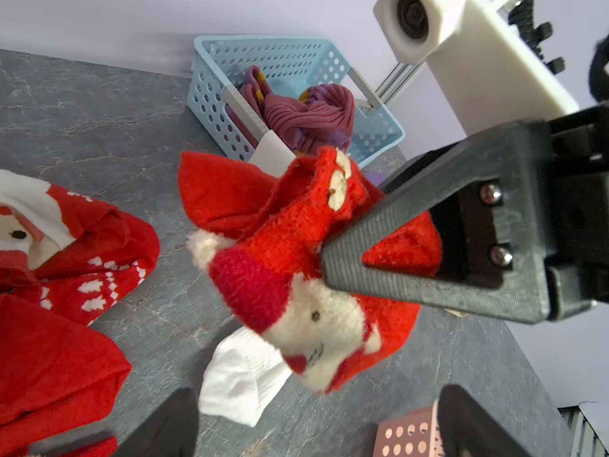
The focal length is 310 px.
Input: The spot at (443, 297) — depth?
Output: 8.9 centimetres
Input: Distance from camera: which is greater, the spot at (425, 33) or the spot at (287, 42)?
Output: the spot at (287, 42)
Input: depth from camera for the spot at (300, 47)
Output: 49.4 centimetres
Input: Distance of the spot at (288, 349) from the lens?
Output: 10.5 centimetres
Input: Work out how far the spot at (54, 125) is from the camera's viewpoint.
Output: 29.5 centimetres
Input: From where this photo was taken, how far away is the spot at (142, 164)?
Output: 32.3 centimetres
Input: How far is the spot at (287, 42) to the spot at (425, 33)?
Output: 39.9 centimetres
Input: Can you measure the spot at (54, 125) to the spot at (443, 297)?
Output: 35.9 centimetres
